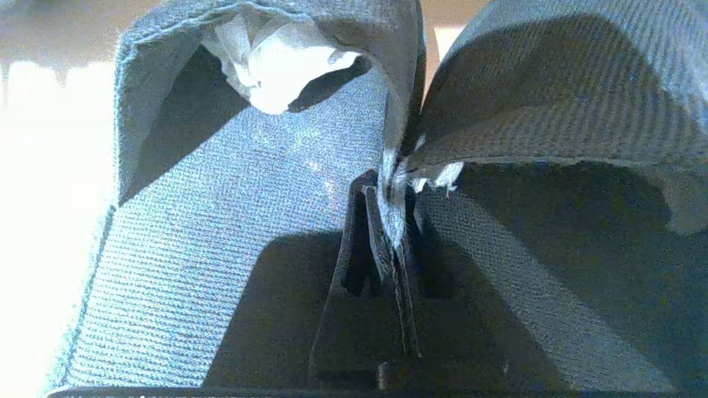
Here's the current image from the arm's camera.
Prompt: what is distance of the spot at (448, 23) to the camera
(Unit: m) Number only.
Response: 0.266

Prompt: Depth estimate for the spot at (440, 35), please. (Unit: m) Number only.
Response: 0.258

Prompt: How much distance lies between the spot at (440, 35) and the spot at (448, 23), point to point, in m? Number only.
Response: 0.016

